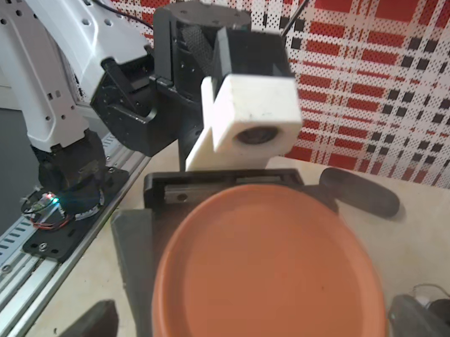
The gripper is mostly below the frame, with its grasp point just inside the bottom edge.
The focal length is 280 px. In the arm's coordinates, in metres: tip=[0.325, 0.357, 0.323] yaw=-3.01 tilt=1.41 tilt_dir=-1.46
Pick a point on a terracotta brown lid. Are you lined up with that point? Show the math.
Terracotta brown lid: pixel (268, 308)
Where the gripper would land if lowered vertically: (251, 326)
Error right in the image ≈ 0.006 m
Error up in the image ≈ 0.006 m
Image right, in the arm's axes = (cos(yaw), sin(yaw)) = (cos(-3.01), sin(-3.01)) = (-0.991, -0.131)
Image up, in the arm's axes = (-sin(yaw), cos(yaw)) = (0.131, -0.991)
Move = error right × image right + error up × image up = 0.006 × (-0.991, -0.131) + 0.006 × (0.131, -0.991) = (-0.005, -0.007) m
New position = tip + move = (0.325, 0.357) + (-0.005, -0.007) = (0.320, 0.350) m
Length of the move = √((-0.005)² + (-0.007)²) = 0.009 m
Lined up (within 0.02 m)? 0.009 < 0.02, so yes
